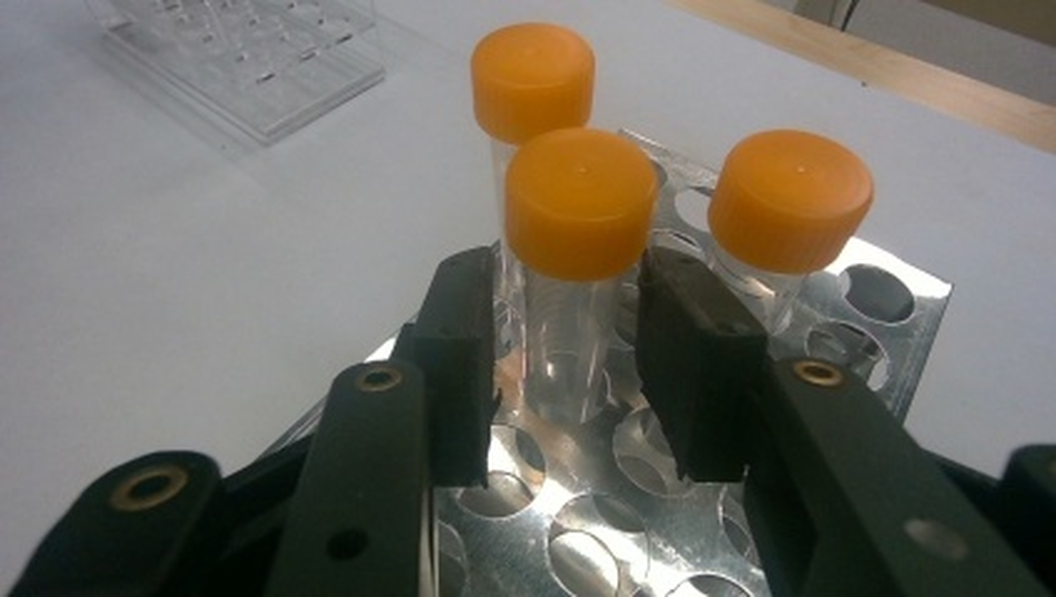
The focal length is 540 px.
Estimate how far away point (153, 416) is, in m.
0.183
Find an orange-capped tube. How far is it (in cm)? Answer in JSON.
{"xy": [581, 177], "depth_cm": 7.3}
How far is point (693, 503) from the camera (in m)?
0.104
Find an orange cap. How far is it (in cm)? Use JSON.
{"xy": [793, 192], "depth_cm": 7.4}
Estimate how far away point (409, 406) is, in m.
0.067
